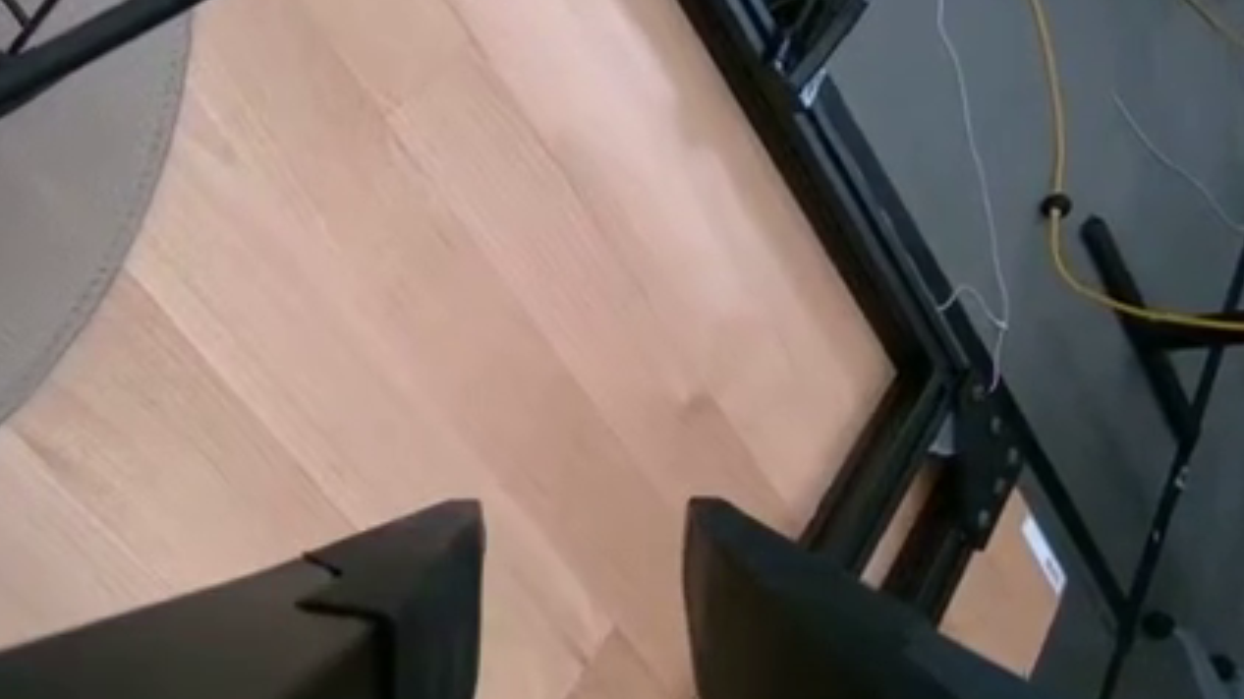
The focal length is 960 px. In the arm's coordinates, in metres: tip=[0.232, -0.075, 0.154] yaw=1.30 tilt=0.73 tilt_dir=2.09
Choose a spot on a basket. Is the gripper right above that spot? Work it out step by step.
Basket: pixel (30, 66)
Going straight down, the gripper lands at: (181, 526)
Offset right in the picture ≈ -0.056 m
Offset up in the picture ≈ 0.063 m
Picture right, in the arm's axes = (cos(yaw), sin(yaw)) = (cos(1.30), sin(1.30)) = (0.267, 0.964)
Picture up, in the arm's axes = (-sin(yaw), cos(yaw)) = (-0.964, 0.267)
Move = offset right × picture right + offset up × picture up = -0.056 × (0.267, 0.964) + 0.063 × (-0.964, 0.267) = (-0.076, -0.037) m
Target = tip + move = (0.232, -0.075) + (-0.076, -0.037) = (0.156, -0.112) m
Length of the move = √((-0.076)² + (-0.037)²) = 0.085 m
Lined up (within 0.02 m)? 0.085 ≥ 0.02, so no
